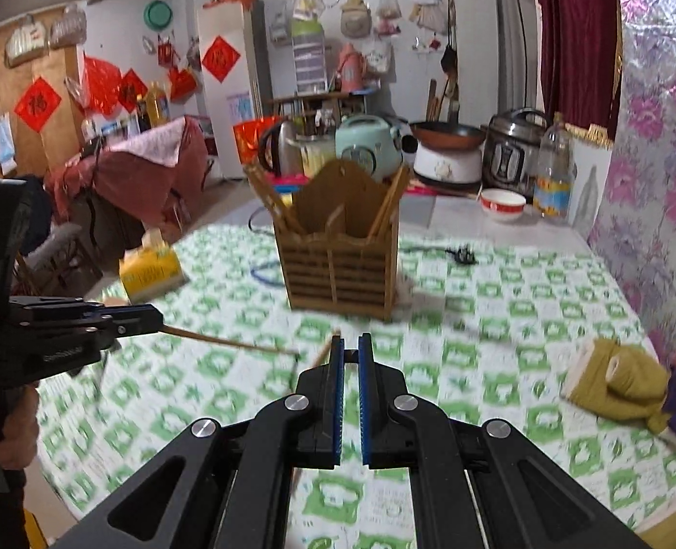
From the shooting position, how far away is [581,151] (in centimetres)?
61.8

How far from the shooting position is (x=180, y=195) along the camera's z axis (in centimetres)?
190.8

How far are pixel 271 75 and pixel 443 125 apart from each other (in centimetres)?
210.0

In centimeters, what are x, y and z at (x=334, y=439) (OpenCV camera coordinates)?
(-0.1, 4.3, 7.0)

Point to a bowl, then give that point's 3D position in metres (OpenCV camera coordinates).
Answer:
(502, 202), at (0.396, -0.174, 0.624)

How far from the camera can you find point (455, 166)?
79.1 cm

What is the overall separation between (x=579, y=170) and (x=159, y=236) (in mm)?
1120

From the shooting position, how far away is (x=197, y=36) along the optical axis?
198.2cm

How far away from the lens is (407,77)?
1958 millimetres

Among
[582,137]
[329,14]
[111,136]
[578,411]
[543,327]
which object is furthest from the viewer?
[329,14]

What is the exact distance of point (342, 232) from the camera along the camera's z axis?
0.367 m

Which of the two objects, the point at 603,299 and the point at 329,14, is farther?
the point at 329,14

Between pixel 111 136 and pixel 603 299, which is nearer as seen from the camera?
pixel 603 299

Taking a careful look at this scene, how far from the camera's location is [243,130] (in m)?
1.930

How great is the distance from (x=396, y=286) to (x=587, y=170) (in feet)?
2.385

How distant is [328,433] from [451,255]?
1.601 feet

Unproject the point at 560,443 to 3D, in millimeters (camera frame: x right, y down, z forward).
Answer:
(211, 165, 191)

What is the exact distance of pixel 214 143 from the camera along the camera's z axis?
255.3 cm

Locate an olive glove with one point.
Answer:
[617,380]
